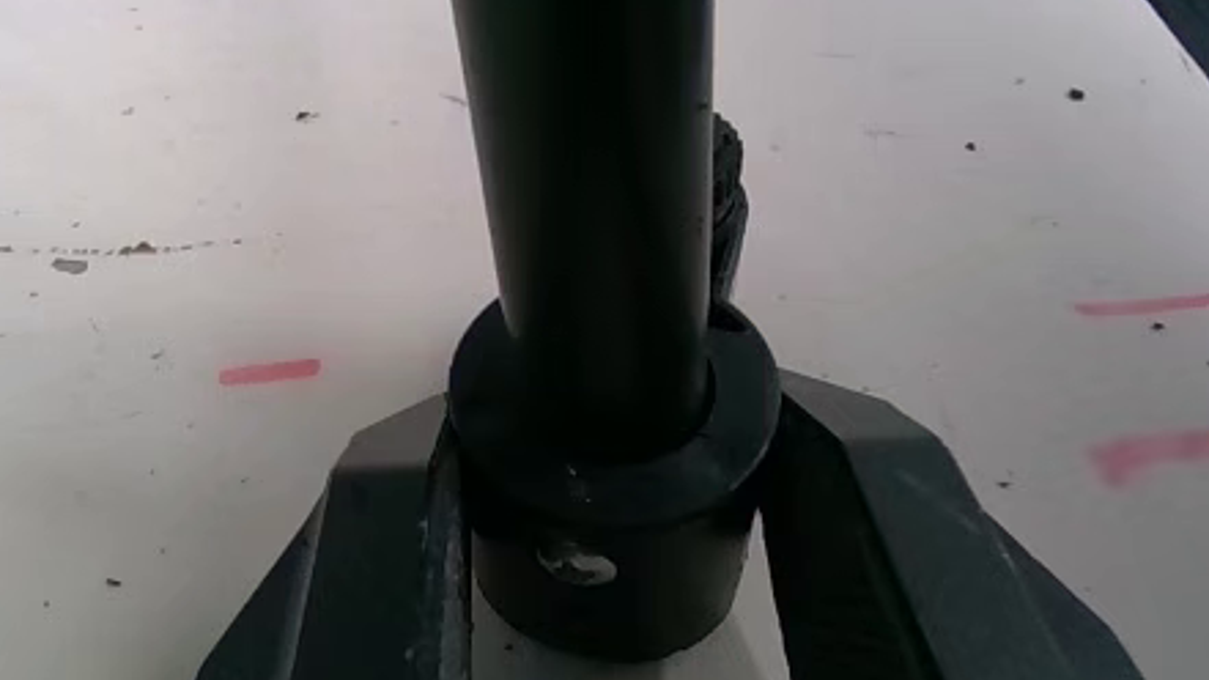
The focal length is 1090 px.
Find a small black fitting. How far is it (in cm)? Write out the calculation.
Location: (609, 560)
Edges: (464, 482), (749, 482)
Size in pixels = 749 - 464 = 285 px
Physical size ~ 2.2 cm
Distance from the camera = focal length * physical size / size in pixels = 1090 * 2.2 / 285 = 8.4 cm
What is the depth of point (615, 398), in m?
0.079
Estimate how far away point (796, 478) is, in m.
0.084
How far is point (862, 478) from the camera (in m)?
0.073
